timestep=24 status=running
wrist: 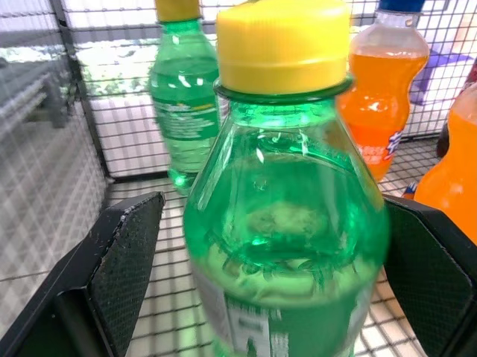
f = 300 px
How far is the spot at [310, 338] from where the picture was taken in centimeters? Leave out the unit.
8.6
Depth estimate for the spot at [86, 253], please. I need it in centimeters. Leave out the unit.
6.2
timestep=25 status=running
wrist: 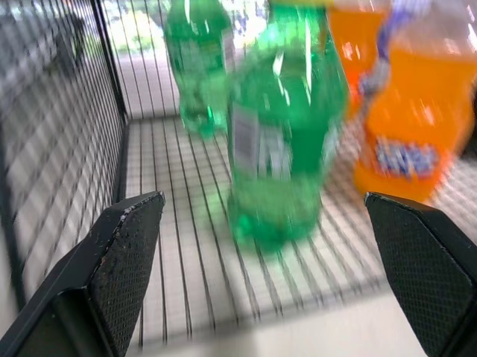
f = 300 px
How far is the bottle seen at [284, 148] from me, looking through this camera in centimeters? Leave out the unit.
14.3
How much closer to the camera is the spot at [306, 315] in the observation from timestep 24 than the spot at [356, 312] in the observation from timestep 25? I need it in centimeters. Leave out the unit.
8.2
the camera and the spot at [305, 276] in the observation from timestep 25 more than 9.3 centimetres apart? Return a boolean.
True
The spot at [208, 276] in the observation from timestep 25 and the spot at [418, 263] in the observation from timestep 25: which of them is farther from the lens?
spot at [208, 276] in the observation from timestep 25
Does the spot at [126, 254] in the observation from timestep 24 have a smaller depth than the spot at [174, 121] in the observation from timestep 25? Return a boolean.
True
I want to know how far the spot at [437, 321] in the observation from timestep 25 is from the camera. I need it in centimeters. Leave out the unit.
6.6
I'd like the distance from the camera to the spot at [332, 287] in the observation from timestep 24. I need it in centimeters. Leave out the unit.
7.8
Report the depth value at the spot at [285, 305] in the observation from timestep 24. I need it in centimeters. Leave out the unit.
7.8
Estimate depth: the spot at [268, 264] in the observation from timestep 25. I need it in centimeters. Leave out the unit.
18.6
